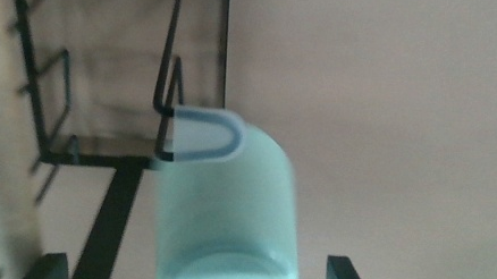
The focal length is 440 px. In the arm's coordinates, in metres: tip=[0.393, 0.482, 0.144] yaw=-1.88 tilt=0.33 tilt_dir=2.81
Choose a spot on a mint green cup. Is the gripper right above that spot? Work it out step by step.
Mint green cup: at (228, 241)
Where the gripper would land: (212, 97)
Gap right in the image ≈ 0.010 m
Gap up in the image ≈ -0.021 m
Image right, in the arm's axes = (cos(yaw), sin(yaw)) = (cos(-1.88), sin(-1.88)) = (-0.304, -0.953)
Image up, in the arm's axes = (-sin(yaw), cos(yaw)) = (0.953, -0.304)
Move = gap right · image right + gap up · image up = 0.010 · (-0.304, -0.953) + (-0.021) · (0.953, -0.304) = (-0.023, -0.003) m
Target = tip + move = (0.393, 0.482) + (-0.023, -0.003) = (0.370, 0.479) m
Length of the move = √((-0.023)² + (-0.003)²) = 0.023 m
Lined up (within 0.02 m)? 0.023 ≥ 0.02, so no
